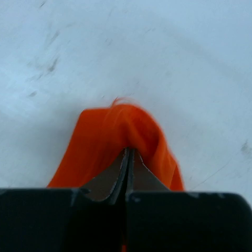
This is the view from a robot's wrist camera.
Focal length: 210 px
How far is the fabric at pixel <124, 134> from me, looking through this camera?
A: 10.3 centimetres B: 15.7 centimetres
B

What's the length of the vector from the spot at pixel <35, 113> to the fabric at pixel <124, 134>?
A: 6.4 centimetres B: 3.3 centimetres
A

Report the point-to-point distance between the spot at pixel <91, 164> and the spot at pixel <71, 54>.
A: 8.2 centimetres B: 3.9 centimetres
A

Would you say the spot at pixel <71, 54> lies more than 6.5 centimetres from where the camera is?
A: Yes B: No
A

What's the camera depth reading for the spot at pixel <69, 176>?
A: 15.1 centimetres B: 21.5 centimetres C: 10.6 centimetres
A

